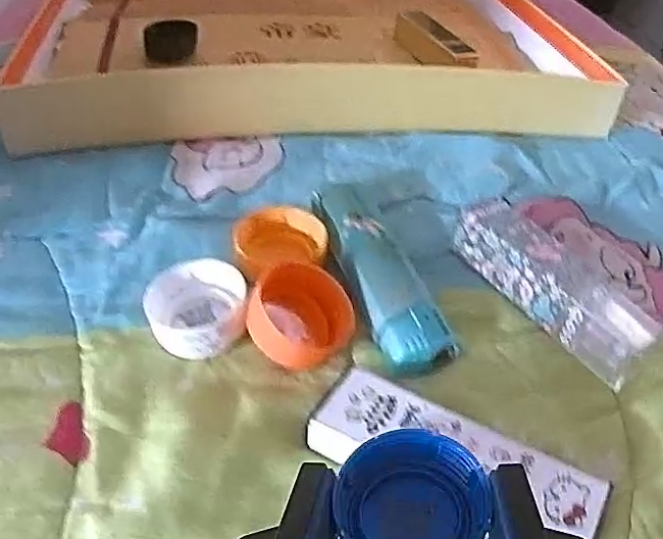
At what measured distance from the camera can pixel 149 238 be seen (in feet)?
0.701

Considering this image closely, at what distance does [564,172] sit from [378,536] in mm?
213

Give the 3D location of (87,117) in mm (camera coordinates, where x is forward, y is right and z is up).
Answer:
(248, -104, 64)

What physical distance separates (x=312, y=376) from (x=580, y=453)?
8.0cm

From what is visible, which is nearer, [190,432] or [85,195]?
[190,432]

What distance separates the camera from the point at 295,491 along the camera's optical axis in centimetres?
10.9

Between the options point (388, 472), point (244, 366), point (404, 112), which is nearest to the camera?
point (388, 472)

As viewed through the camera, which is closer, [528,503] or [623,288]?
[528,503]

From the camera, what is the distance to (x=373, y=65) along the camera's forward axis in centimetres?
26.1

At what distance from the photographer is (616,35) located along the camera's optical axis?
47.2cm

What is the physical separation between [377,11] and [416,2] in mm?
51

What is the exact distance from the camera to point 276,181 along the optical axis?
0.248 m

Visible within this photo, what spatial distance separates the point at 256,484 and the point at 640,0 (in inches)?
103.00

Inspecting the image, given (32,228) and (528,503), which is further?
(32,228)

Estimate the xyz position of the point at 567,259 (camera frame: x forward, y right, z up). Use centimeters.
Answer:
(20.0, 7.8, 0.4)

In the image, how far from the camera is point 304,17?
1.232ft

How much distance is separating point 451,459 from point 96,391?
10.2cm

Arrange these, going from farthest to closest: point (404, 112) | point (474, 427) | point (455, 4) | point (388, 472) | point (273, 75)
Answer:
point (455, 4) > point (404, 112) > point (273, 75) > point (474, 427) > point (388, 472)

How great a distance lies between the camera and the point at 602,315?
0.183 meters

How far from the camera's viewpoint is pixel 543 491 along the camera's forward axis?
14.3 centimetres

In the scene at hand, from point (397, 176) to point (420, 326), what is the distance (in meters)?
0.093

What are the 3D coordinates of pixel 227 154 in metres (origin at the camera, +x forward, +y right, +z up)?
(0.259, -0.044, 0.048)

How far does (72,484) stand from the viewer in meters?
0.145
